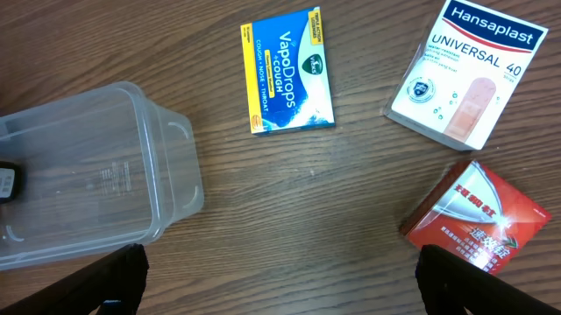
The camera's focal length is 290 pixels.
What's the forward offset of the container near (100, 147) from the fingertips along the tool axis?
Roughly 24.6 cm.
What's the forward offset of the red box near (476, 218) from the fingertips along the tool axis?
Roughly 11.7 cm.
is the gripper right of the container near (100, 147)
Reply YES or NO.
YES.
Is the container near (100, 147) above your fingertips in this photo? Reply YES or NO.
YES.
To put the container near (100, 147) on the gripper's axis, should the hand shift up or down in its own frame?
Down.
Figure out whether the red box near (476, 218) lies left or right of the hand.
Right.
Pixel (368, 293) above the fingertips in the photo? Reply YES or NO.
NO.
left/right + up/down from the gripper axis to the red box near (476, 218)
Right 16.0 cm / down 7.0 cm.
